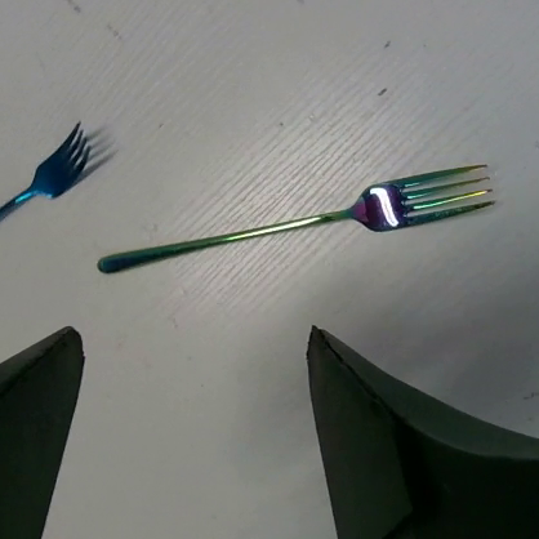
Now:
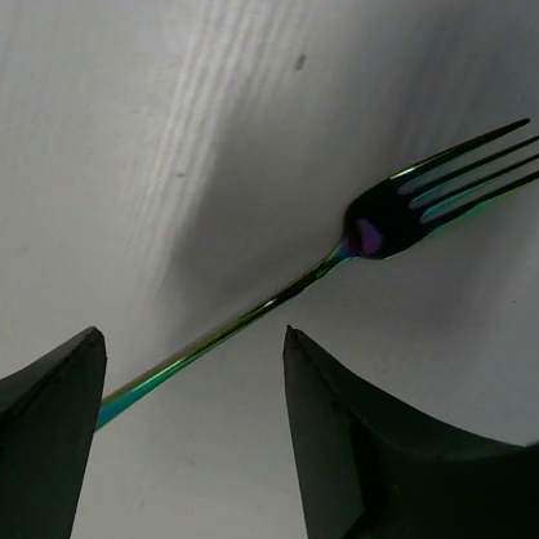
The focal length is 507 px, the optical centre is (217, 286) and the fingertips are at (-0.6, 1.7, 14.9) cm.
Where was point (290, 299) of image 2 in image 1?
[310, 229]
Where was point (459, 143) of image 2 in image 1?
[443, 169]
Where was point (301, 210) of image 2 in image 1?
[340, 177]
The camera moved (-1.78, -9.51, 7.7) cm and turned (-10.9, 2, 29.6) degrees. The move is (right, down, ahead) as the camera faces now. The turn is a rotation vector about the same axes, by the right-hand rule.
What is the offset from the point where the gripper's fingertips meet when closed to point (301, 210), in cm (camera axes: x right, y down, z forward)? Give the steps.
Match in image 1: (340, 177)
Lens distortion: small
Corrected for the turn = (340, 177) rotated by (10.9, -2, -29.6) degrees = (231, 29)
Disparity in y = 29 - 210 = -181 px
Pixels from centre = 29 - 286 = -257 px
Depth = (focal length * move down - pixels from centre * move ahead) / disparity = (507 * (-9.51) - (-257) * 7.7) / (-181) = (-4821.57 - (-1978.9)) / (-181) = -2842.67 / (-181) = 15.7 cm
Right of the camera = (x - centre x) * depth / focal length = (301 - 217) * 15.7 / 507 = 2.6 cm
Down from the camera = (y - centre y) * depth / focal length = (210 - 286) * 15.7 / 507 = -2.4 cm
Offset = (right, down, depth) - fingertips = (2.6, -2.4, 15.7) - (-0.6, 1.7, 14.9) = (3.2, -4.1, 0.8) cm
Would the fingertips close on that exact spot? no
